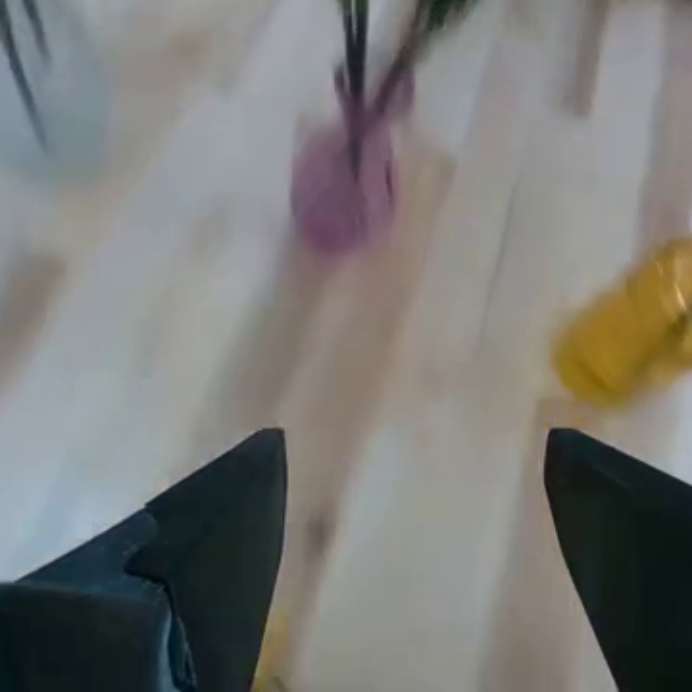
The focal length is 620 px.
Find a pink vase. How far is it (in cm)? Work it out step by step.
Position in the image: (343, 202)
Edge pixels: (299, 152), (394, 166)
Size in the image = √((394 - 299)² + (166 - 152)²) = 96 px
Actual size ≈ 5.1 cm
Depth = focal length × actual size / size in the image = 620 × 5.1 / 96 = 32.9 cm
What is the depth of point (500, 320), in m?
0.383
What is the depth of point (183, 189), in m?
0.370
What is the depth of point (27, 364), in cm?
31.2
